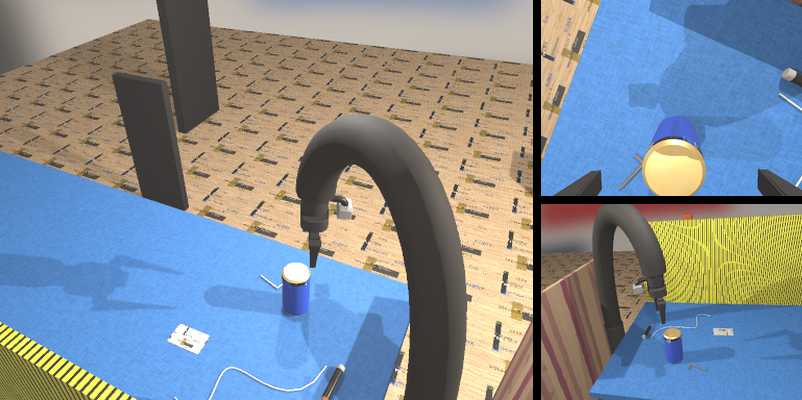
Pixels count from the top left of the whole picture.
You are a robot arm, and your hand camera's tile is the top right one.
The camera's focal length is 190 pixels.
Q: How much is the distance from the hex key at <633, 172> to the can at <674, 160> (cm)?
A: 15.9 cm
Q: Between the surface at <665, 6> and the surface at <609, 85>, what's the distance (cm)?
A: 15.3 cm
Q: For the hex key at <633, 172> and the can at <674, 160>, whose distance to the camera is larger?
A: the hex key
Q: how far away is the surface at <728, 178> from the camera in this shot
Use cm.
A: 31.1 cm
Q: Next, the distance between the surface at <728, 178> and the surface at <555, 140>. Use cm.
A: 30.1 cm
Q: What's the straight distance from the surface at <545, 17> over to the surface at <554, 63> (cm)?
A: 26.5 cm
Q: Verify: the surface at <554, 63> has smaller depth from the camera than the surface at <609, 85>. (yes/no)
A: no
